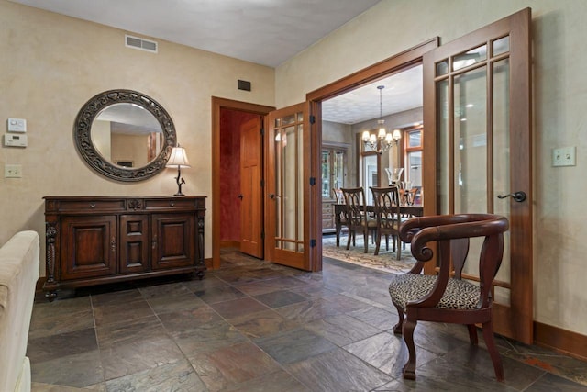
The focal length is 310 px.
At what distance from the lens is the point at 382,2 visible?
2990mm

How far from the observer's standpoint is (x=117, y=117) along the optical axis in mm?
3480

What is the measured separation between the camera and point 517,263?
1.93 meters

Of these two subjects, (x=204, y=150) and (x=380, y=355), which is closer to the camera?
(x=380, y=355)

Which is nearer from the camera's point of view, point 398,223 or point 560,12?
point 560,12

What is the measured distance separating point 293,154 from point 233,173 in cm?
200

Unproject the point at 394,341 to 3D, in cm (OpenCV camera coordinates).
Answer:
(64, 92, 198)

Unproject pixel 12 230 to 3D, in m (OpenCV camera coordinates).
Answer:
(-2.65, 0.33, 2.94)

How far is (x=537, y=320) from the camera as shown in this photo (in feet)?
6.41

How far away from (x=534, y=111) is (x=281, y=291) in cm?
244

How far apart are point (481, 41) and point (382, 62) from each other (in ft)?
3.33

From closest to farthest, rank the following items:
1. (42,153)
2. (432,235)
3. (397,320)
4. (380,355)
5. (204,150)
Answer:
(432,235), (380,355), (397,320), (42,153), (204,150)

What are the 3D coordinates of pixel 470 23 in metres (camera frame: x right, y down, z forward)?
(1.31, -1.27, 2.31)

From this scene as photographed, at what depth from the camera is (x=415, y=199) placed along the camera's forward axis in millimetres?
6230

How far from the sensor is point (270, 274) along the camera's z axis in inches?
146

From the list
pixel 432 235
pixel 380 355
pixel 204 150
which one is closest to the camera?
pixel 432 235

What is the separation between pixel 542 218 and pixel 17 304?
8.27ft

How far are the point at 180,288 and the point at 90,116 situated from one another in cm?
204

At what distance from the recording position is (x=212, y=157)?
4.03 meters

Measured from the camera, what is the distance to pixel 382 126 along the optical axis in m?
6.82

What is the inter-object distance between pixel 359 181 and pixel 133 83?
587 centimetres

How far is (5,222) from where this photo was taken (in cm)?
292

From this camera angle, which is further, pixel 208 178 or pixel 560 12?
pixel 208 178
